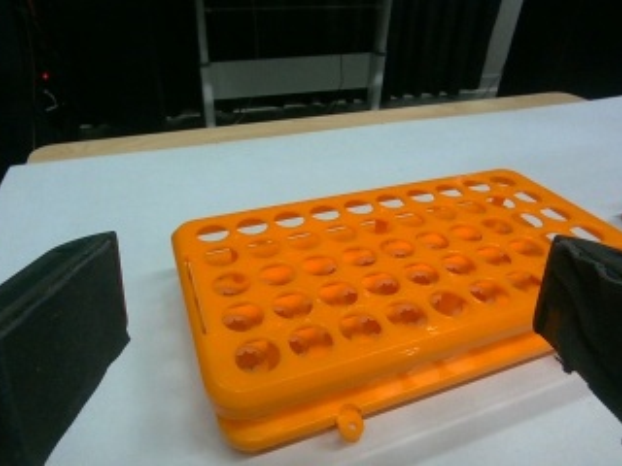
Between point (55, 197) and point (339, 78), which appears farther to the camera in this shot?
point (339, 78)

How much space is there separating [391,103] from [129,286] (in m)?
2.355

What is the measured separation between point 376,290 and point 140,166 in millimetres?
286

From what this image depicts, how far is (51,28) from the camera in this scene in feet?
5.471

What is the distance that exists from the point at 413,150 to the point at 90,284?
417 millimetres

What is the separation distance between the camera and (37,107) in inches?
49.81

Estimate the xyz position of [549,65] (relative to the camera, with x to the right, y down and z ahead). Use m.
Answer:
(0.755, -0.534, 1.371)

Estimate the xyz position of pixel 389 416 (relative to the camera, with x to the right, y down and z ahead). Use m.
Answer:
(0.037, 0.086, 0.198)

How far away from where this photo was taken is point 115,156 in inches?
16.25

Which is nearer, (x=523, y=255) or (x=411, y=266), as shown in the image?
(x=411, y=266)

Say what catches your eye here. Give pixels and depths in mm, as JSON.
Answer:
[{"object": "orange rack", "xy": [364, 282], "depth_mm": 209}]

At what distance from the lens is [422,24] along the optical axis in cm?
226.0

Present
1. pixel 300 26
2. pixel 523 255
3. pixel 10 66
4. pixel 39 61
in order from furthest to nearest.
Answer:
pixel 300 26
pixel 39 61
pixel 10 66
pixel 523 255

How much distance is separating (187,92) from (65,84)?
1.785ft

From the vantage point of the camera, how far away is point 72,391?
6.8 centimetres

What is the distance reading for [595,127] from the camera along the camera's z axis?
0.528m

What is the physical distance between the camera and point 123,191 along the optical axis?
1.173ft

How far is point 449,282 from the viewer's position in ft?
0.681
